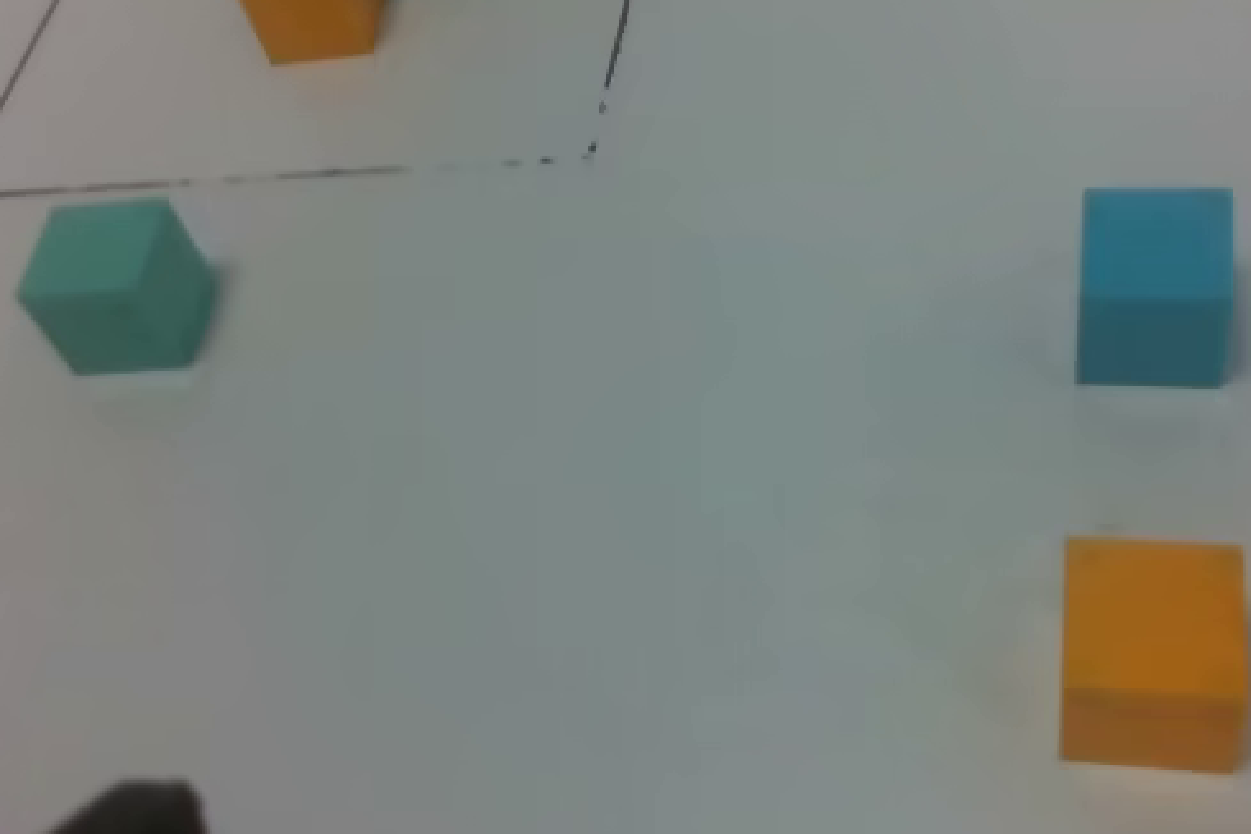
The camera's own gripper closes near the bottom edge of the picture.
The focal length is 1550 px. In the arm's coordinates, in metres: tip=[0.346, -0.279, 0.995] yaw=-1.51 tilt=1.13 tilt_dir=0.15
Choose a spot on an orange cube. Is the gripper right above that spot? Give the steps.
Orange cube: at (1155, 653)
Going straight down, the gripper lands: below the picture
Error right in the picture ≈ 0.071 m
Error up in the picture ≈ 0.140 m
Picture right, in the arm's axes = (cos(yaw), sin(yaw)) = (cos(-1.51), sin(-1.51)) = (0.061, -0.998)
Picture up, in the arm's axes = (-sin(yaw), cos(yaw)) = (0.998, 0.061)
Move = error right × picture right + error up × picture up = 0.071 × (0.061, -0.998) + 0.140 × (0.998, 0.061) = (0.144, -0.062) m
Goal = tip + move = (0.346, -0.279) + (0.144, -0.062) = (0.490, -0.341) m
Distance to move = √(0.144² + (-0.062)²) = 0.157 m
Lined up (within 0.02 m)? 0.157 ≥ 0.02, so no
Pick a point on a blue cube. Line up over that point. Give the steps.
Blue cube: at (1155, 287)
Going straight down, the gripper lands: below the picture
Error right in the picture ≈ 0.092 m
Error up in the picture ≈ 0.247 m
Picture right, in the arm's axes = (cos(yaw), sin(yaw)) = (cos(-1.51), sin(-1.51)) = (0.061, -0.998)
Picture up, in the arm's axes = (-sin(yaw), cos(yaw)) = (0.998, 0.061)
Move = error right × picture right + error up × picture up = 0.092 × (0.061, -0.998) + 0.247 × (0.998, 0.061) = (0.252, -0.077) m
Goal = tip + move = (0.346, -0.279) + (0.252, -0.077) = (0.598, -0.356) m
Distance to move = √(0.252² + (-0.077)²) = 0.264 m
Lined up before moving (within 0.02 m)? 0.264 ≥ 0.02, so no
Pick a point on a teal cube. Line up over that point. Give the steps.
Teal cube: at (116, 287)
Going straight down, the gripper lands: below the picture
Error right in the picture ≈ -0.206 m
Error up in the picture ≈ 0.297 m
Picture right, in the arm's axes = (cos(yaw), sin(yaw)) = (cos(-1.51), sin(-1.51)) = (0.061, -0.998)
Picture up, in the arm's axes = (-sin(yaw), cos(yaw)) = (0.998, 0.061)
Move = error right × picture right + error up × picture up = -0.206 × (0.061, -0.998) + 0.297 × (0.998, 0.061) = (0.284, 0.224) m
Goal = tip + move = (0.346, -0.279) + (0.284, 0.224) = (0.630, -0.055) m
Distance to move = √(0.284² + 0.224²) = 0.362 m
Lined up before moving (within 0.02 m)? 0.362 ≥ 0.02, so no
